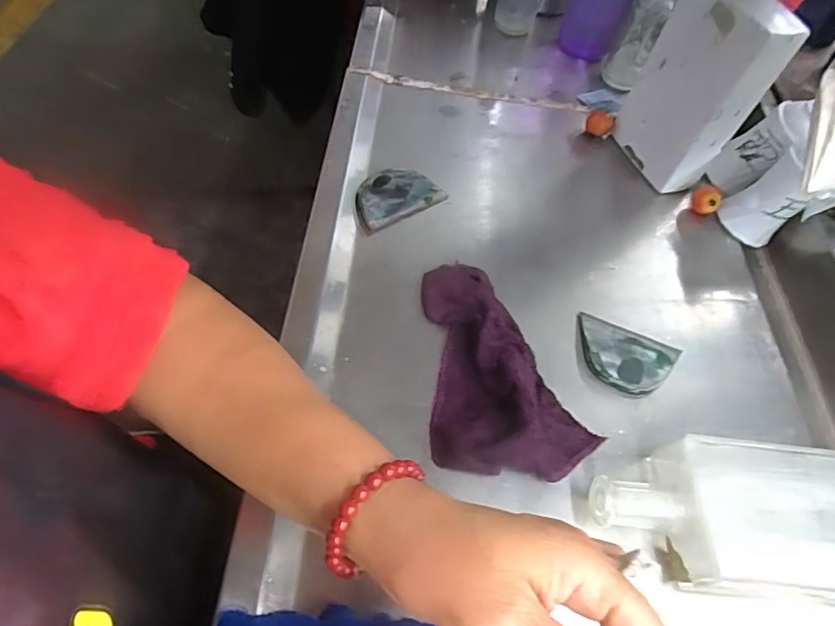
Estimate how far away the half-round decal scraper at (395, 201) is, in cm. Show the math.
Edge pixels: (361, 227), (443, 191)
Physical size ≈ 8.7 cm
Size in the image = √((443 − 361)² + (227 − 191)²) = 90 px
Focal length ≈ 530 px
Distance from the camera = focal length × physical size ÷ size in the image = 530 × 8.7 ÷ 90 = 51.2 cm
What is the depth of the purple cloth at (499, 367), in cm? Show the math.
Edge pixels: (424, 275), (566, 477)
Physical size ≈ 19.1 cm
Size in the image = √((566 − 424)² + (477 − 275)²) = 247 px
Distance from the camera = focal length × physical size ÷ size in the image = 530 × 19.1 ÷ 247 = 41.0 cm
